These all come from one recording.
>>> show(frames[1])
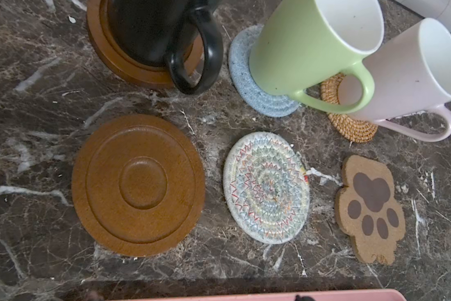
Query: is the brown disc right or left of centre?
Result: left
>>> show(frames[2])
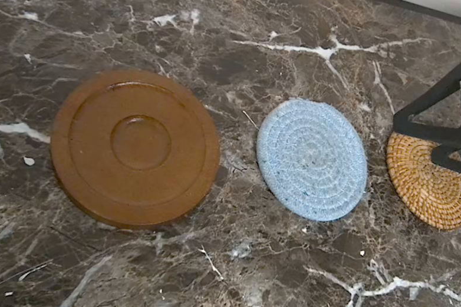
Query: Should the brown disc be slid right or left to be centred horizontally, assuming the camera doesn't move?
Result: left
